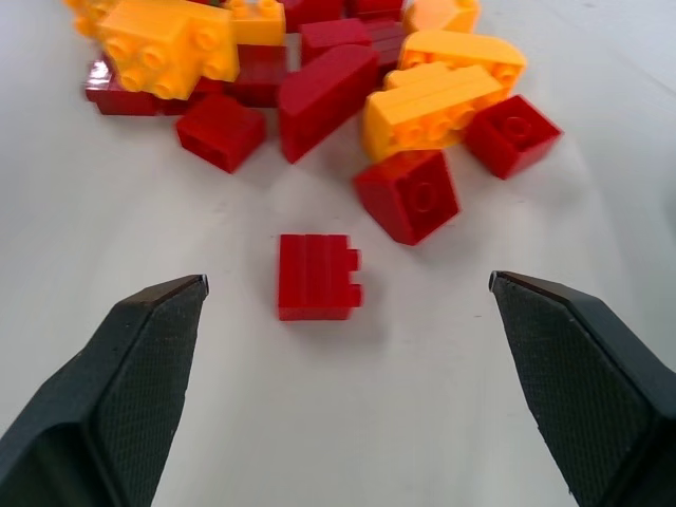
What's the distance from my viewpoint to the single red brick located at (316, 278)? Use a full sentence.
In this image, the depth of the single red brick located at (316, 278) is roughly 152 millimetres.
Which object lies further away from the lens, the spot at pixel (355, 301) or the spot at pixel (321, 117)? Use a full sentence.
For the spot at pixel (355, 301) versus the spot at pixel (321, 117), the deeper object is the spot at pixel (321, 117).
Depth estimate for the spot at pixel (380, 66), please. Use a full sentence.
The depth of the spot at pixel (380, 66) is 202 millimetres.
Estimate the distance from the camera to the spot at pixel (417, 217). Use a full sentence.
Measured from the camera, the spot at pixel (417, 217) is 168 millimetres away.
